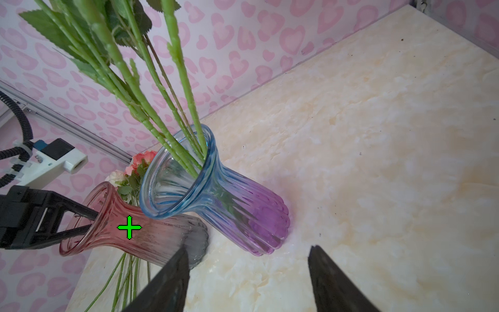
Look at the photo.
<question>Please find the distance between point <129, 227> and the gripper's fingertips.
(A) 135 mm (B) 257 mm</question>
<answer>(B) 257 mm</answer>
